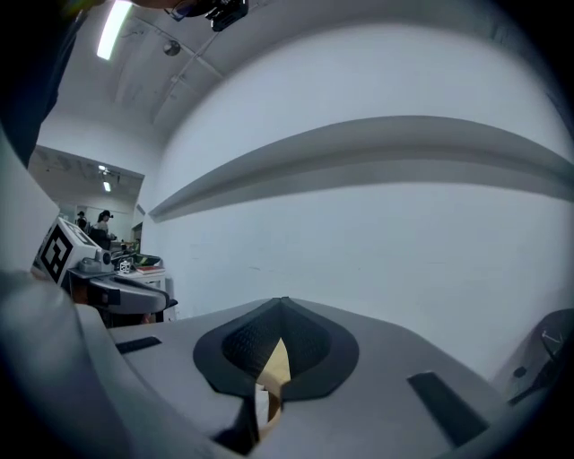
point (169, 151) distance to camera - 46.5 in.
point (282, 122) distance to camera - 17.6 in.
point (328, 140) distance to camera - 17.0 in.
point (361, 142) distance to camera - 16.3 in.
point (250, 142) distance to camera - 20.2 in.
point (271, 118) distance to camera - 18.7 in.
